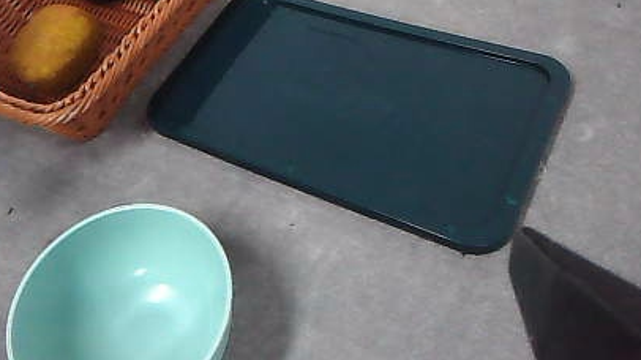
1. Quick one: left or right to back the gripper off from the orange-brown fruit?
right
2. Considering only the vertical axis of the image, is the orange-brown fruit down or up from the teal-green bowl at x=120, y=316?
up
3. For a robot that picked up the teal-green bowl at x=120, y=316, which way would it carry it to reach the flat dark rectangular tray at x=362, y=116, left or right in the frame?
right
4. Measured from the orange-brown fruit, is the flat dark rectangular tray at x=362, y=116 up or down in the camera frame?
down
